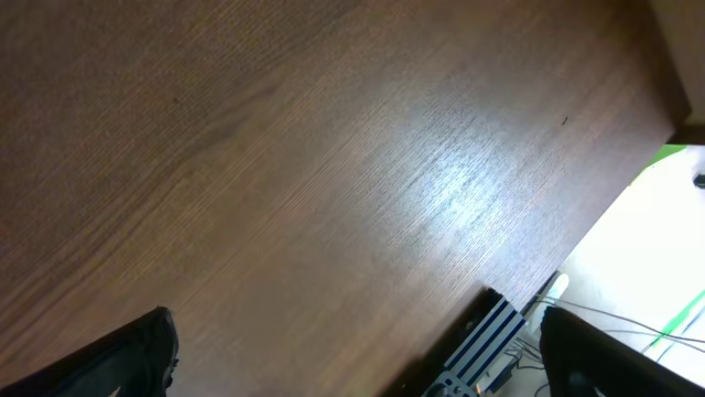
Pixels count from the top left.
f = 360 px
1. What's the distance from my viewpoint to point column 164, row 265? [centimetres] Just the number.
30.0
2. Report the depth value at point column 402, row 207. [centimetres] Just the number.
36.4
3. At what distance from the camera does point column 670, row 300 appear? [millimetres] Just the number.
574
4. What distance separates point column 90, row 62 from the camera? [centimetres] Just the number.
25.6
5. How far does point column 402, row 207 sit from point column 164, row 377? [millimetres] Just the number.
294
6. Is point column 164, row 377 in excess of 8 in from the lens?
no
